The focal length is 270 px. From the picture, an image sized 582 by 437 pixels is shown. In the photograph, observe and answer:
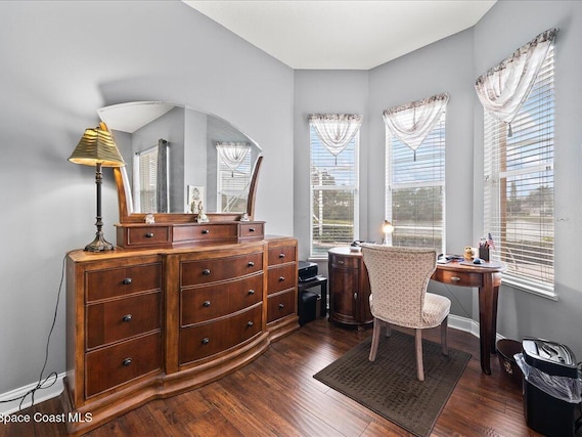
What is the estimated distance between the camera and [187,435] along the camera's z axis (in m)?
1.54

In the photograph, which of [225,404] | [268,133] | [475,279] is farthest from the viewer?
[268,133]

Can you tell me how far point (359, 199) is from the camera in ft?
12.6

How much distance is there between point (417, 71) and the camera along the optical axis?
11.1 ft

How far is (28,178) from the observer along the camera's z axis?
5.70ft

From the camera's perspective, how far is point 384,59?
3562 mm

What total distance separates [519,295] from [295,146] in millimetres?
2922

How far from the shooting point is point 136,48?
7.27ft

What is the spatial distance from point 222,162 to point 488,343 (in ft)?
9.23

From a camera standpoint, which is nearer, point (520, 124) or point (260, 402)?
point (260, 402)

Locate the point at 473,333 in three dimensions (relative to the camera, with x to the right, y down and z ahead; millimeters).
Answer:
(1934, 1222, 2961)

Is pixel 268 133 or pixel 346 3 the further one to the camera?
pixel 268 133

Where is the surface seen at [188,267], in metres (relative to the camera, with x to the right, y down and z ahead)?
(-0.75, 0.36, 1.94)

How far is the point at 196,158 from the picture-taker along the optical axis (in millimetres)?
2490

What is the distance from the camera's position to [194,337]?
6.53ft

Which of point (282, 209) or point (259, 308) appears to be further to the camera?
point (282, 209)

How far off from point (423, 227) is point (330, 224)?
3.82 feet

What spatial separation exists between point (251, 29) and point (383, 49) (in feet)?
5.25

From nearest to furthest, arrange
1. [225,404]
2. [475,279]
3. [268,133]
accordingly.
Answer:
[225,404] < [475,279] < [268,133]

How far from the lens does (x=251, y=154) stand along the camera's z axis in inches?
117

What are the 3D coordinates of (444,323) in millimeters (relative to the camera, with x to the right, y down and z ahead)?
(1363, 940, 2468)

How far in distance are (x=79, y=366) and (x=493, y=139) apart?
3.89m

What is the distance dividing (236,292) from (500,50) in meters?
3.31
